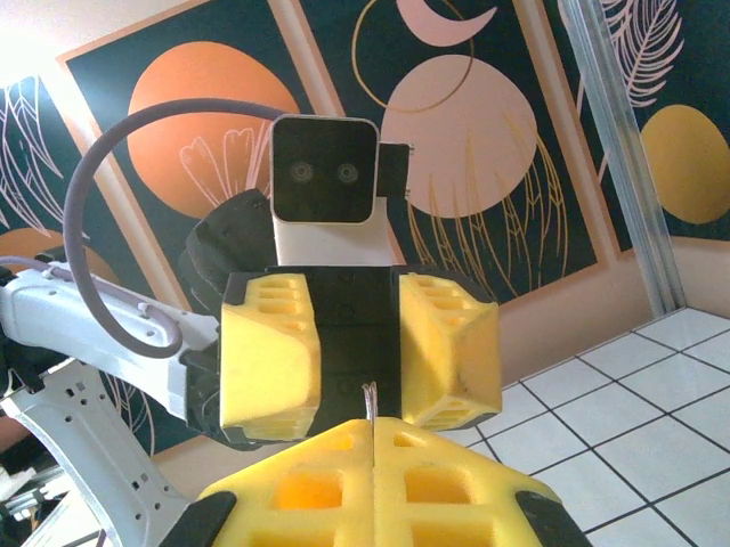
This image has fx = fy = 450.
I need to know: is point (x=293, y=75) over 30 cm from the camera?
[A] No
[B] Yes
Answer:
[B] Yes
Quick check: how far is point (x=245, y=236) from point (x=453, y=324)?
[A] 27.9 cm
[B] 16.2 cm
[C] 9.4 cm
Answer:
[B] 16.2 cm
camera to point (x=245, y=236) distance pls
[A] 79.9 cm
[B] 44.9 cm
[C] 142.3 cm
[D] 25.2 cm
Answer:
[D] 25.2 cm
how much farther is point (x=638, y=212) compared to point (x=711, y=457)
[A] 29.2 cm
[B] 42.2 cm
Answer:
[A] 29.2 cm
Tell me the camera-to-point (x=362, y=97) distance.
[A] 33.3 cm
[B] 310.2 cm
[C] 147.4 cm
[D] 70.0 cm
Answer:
[D] 70.0 cm
